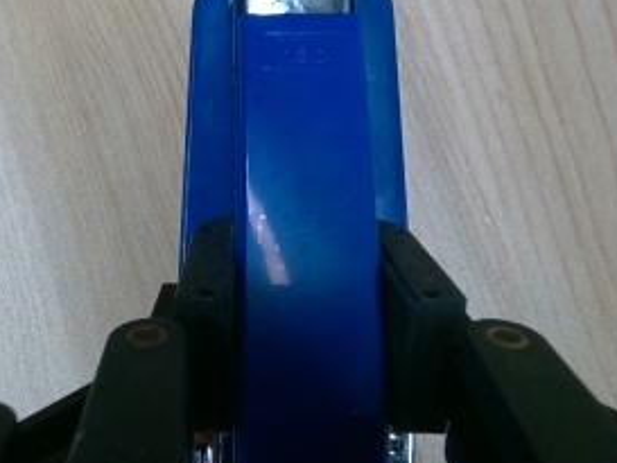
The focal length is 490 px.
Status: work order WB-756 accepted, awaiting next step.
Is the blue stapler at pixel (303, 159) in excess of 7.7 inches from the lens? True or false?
False
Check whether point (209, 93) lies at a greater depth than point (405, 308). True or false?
True
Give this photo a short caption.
Blue stapler between black gripper fingers
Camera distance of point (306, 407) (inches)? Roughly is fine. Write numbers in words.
Three inches
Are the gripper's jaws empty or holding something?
The jaws are holding something between them.
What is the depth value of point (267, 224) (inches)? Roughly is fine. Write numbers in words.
Three inches
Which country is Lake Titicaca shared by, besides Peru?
Lake Titicaca is shared by Peru and Bolivia.
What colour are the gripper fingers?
Black
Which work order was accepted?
WB-756
